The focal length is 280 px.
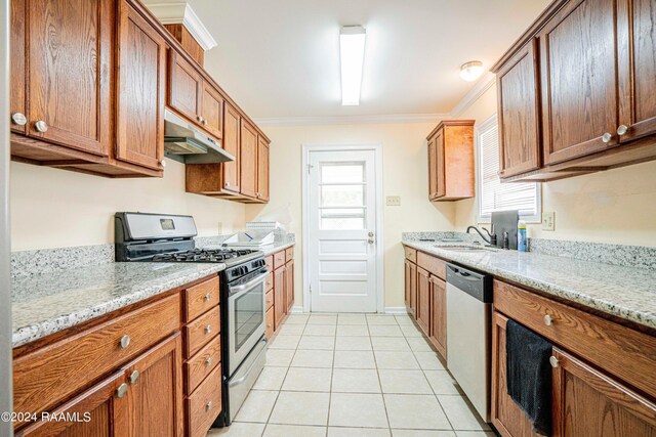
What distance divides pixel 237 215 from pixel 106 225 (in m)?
1.89

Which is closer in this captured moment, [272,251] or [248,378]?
[248,378]

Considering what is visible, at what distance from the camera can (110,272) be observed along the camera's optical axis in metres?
1.25

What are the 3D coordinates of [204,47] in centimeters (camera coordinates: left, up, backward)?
(93, 129, -213)

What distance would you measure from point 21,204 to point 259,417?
61.5 inches

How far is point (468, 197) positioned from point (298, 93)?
209 cm

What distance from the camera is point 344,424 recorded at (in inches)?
61.7

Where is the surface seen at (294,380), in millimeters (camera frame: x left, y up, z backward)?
(236, -1148, -2004)

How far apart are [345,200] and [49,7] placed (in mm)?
2936

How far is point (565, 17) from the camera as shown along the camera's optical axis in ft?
4.33

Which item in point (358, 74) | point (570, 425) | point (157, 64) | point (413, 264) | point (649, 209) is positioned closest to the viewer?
point (570, 425)

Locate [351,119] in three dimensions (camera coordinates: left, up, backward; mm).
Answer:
(-294, 1266, -3600)

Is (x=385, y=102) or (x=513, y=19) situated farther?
(x=385, y=102)

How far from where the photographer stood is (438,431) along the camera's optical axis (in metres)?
1.51

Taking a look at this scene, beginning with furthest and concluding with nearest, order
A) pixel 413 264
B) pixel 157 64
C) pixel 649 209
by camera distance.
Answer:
pixel 413 264 > pixel 157 64 > pixel 649 209

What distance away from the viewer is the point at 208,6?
1.75 meters

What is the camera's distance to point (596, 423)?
82 cm

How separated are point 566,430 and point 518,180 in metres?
1.37

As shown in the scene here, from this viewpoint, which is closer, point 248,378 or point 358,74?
point 248,378

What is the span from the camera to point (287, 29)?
1.97 metres

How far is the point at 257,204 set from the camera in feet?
12.0

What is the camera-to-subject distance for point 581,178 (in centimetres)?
165

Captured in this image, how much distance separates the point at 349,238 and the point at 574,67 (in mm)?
2644
